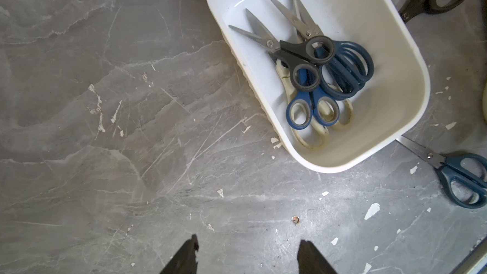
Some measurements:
1. What distance lies between the white storage box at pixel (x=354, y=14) and the tips of the gripper in m?
0.271 metres
2. Along the approach vector, what's the offset from the TCP to the slim dark-blue-handled steel scissors at pixel (x=450, y=170) in m?
0.141 metres
3. Can you confirm the slim dark-blue-handled steel scissors at pixel (x=450, y=170) lies to the right of the end effector?
yes
